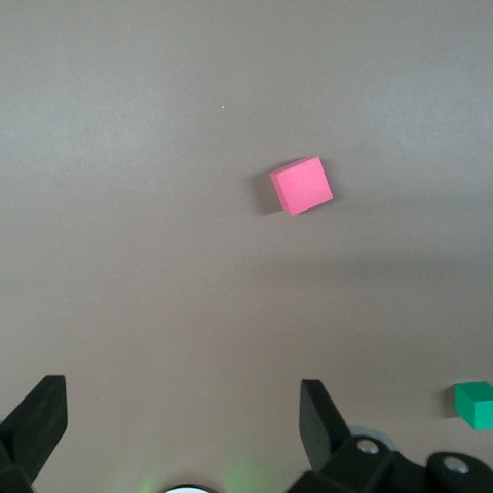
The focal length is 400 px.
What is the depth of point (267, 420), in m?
0.665
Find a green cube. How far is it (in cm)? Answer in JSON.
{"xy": [480, 405], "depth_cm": 59.7}
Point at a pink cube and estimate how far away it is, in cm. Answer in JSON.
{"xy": [302, 187], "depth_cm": 52.2}
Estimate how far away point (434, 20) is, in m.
0.528
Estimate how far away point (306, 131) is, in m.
0.563
